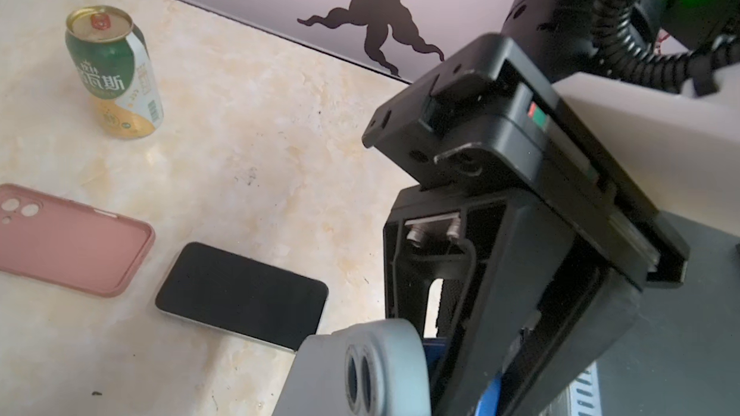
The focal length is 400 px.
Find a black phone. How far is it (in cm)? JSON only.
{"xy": [222, 290], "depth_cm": 37.9}
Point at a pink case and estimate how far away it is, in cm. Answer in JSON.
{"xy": [75, 246], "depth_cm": 37.4}
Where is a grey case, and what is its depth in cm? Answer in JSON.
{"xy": [356, 384], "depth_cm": 11.1}
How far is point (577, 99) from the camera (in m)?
0.10
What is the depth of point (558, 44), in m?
0.13
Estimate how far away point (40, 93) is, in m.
0.46
